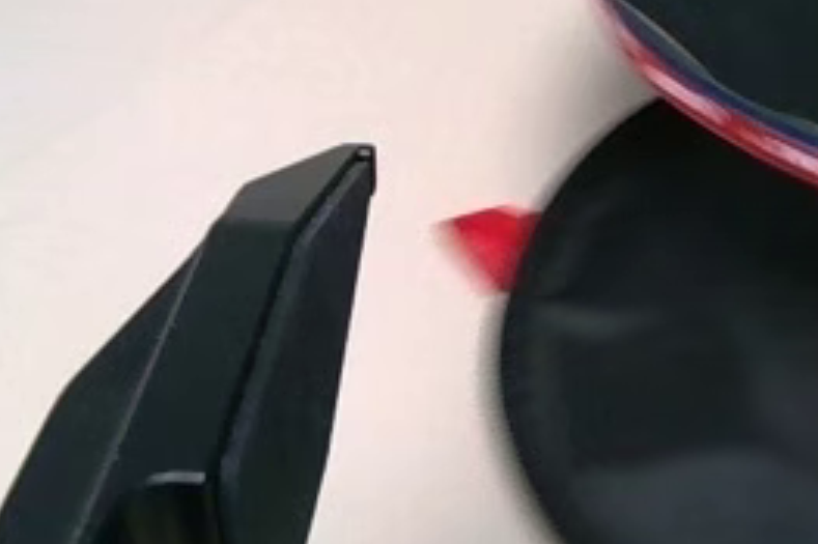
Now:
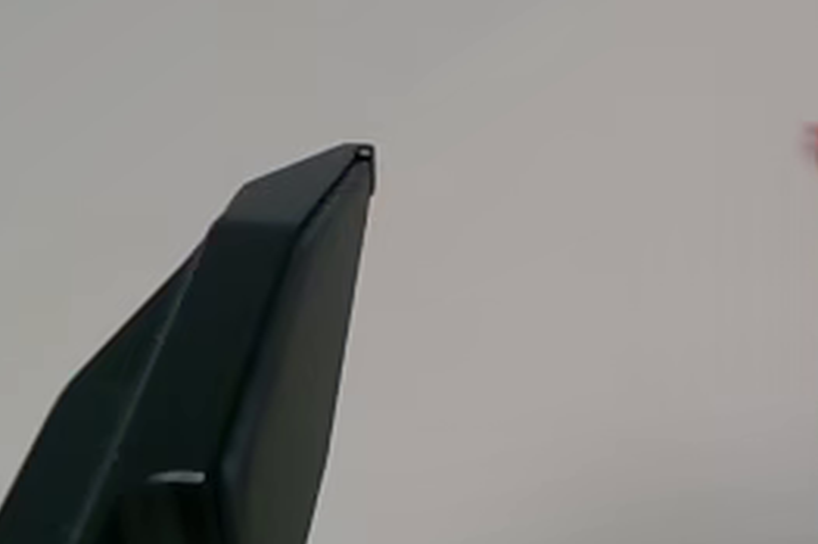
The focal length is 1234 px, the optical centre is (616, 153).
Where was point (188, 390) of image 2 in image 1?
on the gripper
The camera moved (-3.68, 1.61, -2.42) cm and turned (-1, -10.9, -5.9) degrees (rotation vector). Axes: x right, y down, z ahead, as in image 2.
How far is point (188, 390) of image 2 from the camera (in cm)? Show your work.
In image 1: it moves with the camera, so can't triangulate
Estimated depth ~ 8.4 cm
